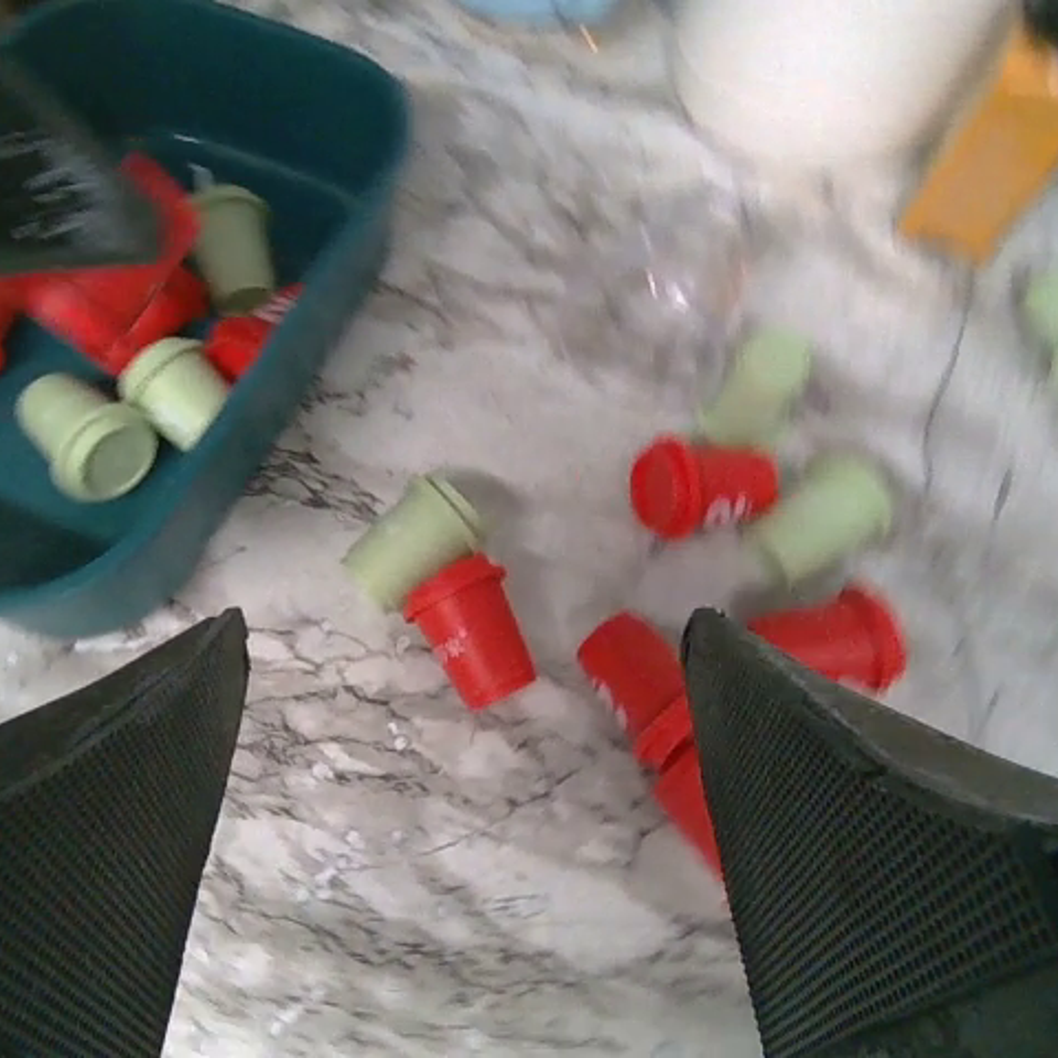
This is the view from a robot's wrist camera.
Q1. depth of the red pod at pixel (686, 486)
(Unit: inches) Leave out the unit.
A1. 11.2

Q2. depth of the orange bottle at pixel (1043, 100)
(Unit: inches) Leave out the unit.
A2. 11.5

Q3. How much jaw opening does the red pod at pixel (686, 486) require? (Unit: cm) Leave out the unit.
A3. 2.7

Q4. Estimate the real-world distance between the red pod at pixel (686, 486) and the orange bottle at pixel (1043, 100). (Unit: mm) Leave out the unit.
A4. 183

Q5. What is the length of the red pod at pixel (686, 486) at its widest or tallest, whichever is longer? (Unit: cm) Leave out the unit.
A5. 5.0

